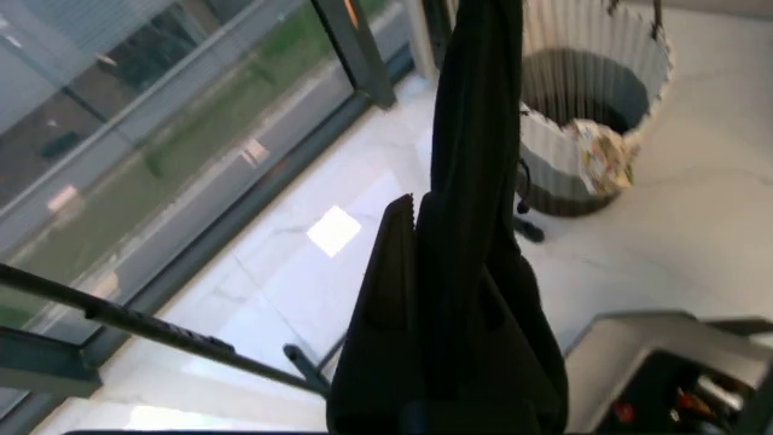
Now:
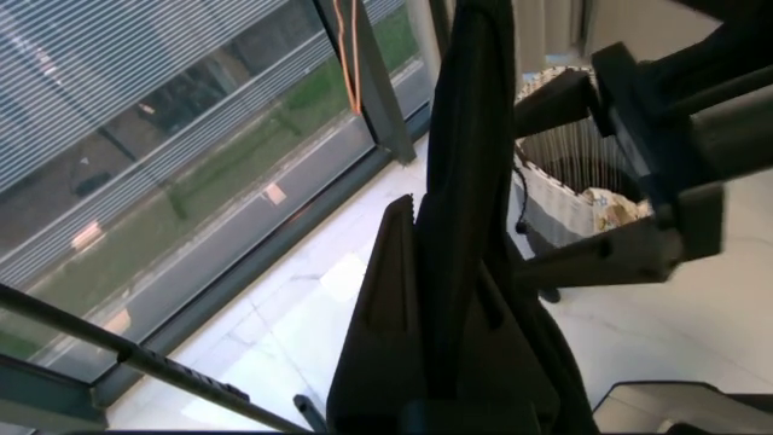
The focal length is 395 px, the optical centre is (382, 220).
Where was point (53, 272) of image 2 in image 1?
[36, 240]
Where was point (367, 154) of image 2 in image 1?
[347, 100]
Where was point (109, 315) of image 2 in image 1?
[97, 280]
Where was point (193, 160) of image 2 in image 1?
[168, 118]
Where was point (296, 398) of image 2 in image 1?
[286, 347]
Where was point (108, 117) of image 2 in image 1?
[70, 76]
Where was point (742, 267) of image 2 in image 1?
[722, 201]
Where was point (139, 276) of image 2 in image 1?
[125, 240]
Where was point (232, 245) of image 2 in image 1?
[217, 205]
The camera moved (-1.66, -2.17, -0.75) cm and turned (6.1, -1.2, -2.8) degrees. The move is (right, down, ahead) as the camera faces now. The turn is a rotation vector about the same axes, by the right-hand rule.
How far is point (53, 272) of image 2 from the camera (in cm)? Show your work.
In image 1: (36, 240)
Lens distortion: small
Corrected for the turn = (36, 240) rotated by (-6.1, 1.2, 2.8) degrees = (46, 265)
Parallax in x = 46 − 53 = -7 px, too small to triangulate
Depth by eye ≈ 114.4 cm
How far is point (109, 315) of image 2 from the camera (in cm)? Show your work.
In image 1: (97, 280)
Lens distortion: small
Corrected for the turn = (97, 280) rotated by (-6.1, 1.2, 2.8) degrees = (100, 309)
Parallax in x = 100 − 109 = -9 px, too small to triangulate
Depth by eye ≈ 130.9 cm
